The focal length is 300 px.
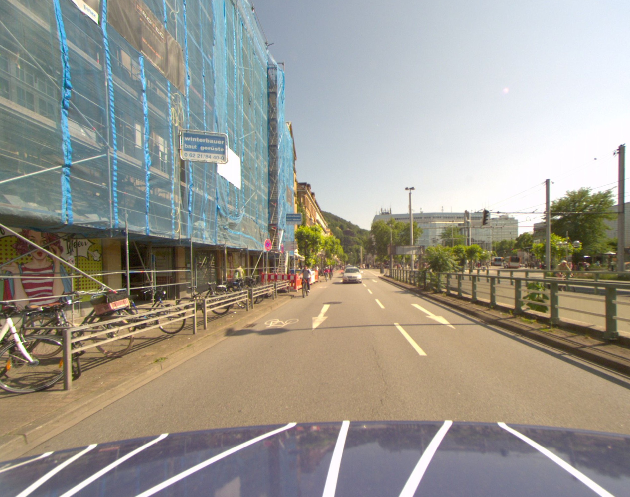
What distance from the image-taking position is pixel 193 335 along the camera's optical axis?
7314mm

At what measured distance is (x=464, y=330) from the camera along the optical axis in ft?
25.5

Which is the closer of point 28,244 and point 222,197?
point 28,244

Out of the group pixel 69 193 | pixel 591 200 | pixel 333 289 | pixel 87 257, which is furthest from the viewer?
pixel 591 200

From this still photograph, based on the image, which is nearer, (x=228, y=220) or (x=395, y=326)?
(x=395, y=326)

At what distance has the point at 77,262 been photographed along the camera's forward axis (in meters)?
10.0

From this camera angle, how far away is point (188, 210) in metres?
14.8

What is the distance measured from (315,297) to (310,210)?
47.5m

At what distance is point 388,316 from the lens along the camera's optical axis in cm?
990

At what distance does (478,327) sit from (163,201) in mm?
10724

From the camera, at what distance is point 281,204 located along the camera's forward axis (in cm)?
2441

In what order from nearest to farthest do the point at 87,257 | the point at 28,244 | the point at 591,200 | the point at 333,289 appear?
the point at 28,244 → the point at 87,257 → the point at 333,289 → the point at 591,200

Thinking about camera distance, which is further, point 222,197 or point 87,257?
point 222,197

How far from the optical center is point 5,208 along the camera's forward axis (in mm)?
6239

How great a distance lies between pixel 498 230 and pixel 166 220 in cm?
3013

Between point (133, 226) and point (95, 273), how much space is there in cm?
272

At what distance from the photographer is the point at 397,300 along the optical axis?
577 inches

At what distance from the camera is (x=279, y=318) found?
34.0ft

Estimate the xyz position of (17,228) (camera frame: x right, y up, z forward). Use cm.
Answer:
(-570, 34, 658)

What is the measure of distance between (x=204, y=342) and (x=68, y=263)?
14.7ft

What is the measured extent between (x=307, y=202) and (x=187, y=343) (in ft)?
182

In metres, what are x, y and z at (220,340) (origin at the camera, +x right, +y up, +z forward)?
(-2.18, -2.19, 7.25)

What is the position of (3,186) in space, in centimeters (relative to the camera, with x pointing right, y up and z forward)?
(-554, 107, 621)
